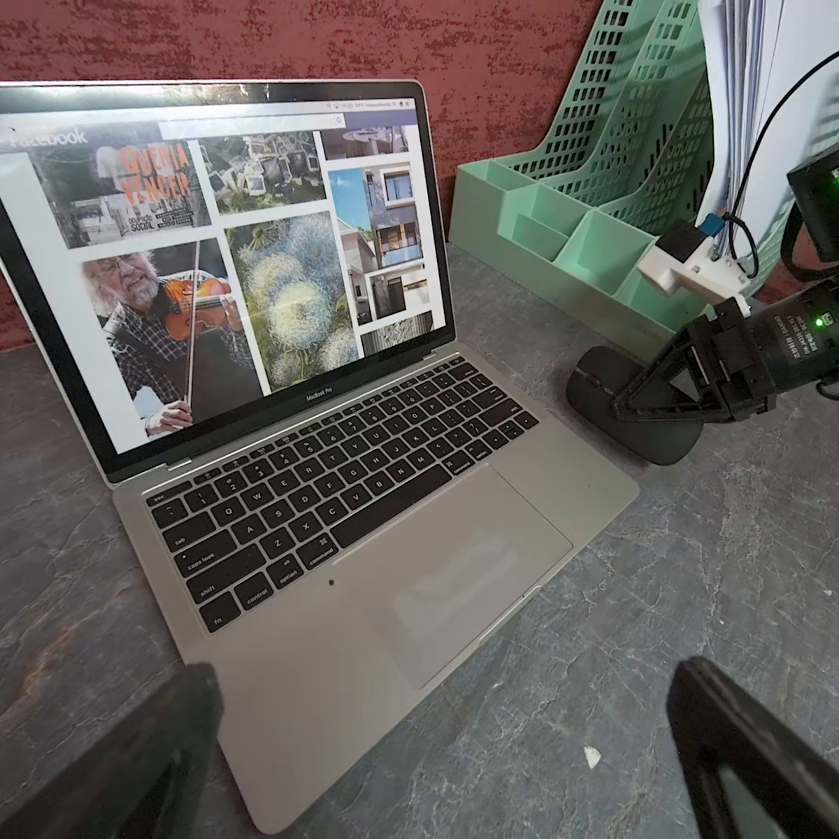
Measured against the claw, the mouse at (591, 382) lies right.
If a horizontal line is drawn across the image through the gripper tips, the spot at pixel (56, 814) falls below it.
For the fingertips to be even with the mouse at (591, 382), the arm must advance 31.0 cm.
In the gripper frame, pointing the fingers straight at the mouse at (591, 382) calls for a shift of 12.5 cm right and 7.0 cm down.
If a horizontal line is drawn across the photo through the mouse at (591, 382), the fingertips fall below it.
